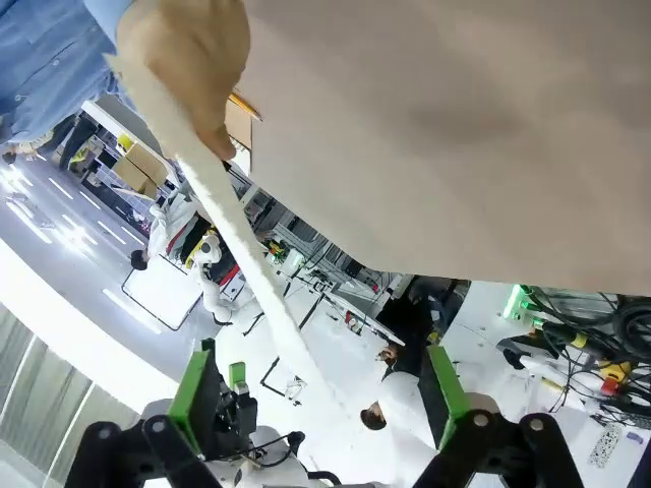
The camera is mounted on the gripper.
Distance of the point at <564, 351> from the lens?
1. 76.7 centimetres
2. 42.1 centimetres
1
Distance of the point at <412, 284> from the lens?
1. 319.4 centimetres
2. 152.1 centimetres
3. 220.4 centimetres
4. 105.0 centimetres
1
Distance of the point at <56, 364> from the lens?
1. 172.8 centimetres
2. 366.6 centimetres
2
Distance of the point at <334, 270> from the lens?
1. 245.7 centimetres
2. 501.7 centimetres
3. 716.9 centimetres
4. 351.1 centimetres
1
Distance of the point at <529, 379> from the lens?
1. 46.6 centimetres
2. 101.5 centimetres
2
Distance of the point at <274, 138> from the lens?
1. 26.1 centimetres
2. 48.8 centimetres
2
